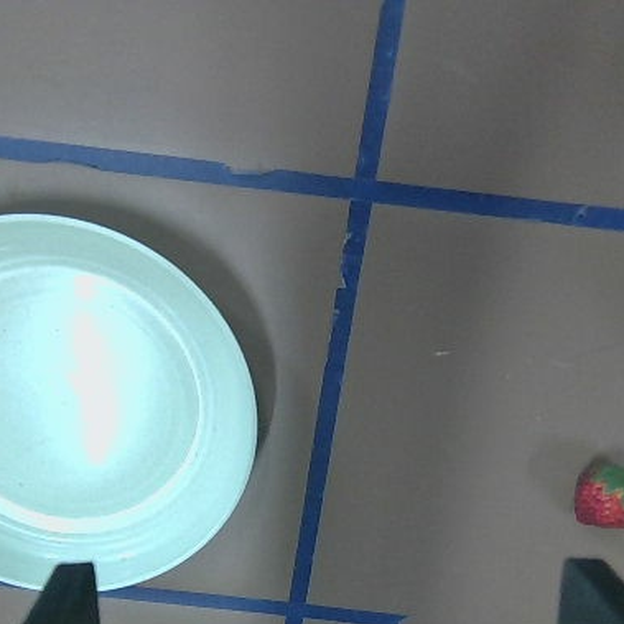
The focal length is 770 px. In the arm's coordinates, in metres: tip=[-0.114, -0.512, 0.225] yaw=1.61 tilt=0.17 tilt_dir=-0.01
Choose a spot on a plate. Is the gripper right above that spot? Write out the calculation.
Plate: pixel (51, 394)
Spot straight below the gripper: (308, 302)
Gap right in the picture ≈ -0.128 m
Gap up in the picture ≈ -0.044 m
Picture right, in the arm's axes = (cos(yaw), sin(yaw)) = (cos(1.61), sin(1.61)) = (-0.039, 0.999)
Picture up, in the arm's axes = (-sin(yaw), cos(yaw)) = (-0.999, -0.039)
Move = gap right × picture right + gap up × picture up = -0.128 × (-0.039, 0.999) + (-0.044) × (-0.999, -0.039) = (0.049, -0.126) m
Target = tip + move = (-0.114, -0.512) + (0.049, -0.126) = (-0.065, -0.638) m
Distance to move = √(0.049² + (-0.126)²) = 0.135 m
Lined up (within 0.02 m)? 0.135 ≥ 0.02, so no
